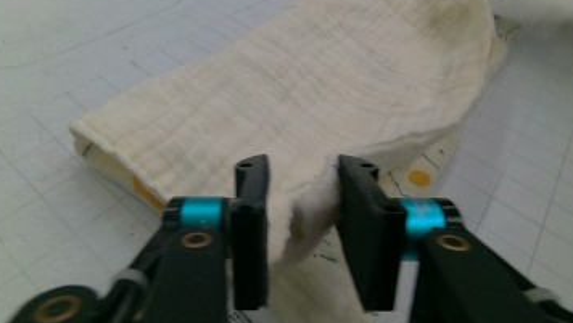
From where this photo was taken, how far away is the surface at <237, 108>?
Answer:
approx. 17 centimetres
How far is it from the surface at <237, 108> over to the surface at <523, 145>?
Answer:
approx. 16 centimetres
how far away is the surface at <107, 167> from the camera in this shot
Answer:
approx. 14 centimetres
What's the straight distance from the surface at <107, 167> over to the surface at <480, 15>?
Answer:
approx. 25 centimetres
Compute the depth of the surface at <343, 0> in camera coordinates.
Answer:
approx. 25 centimetres
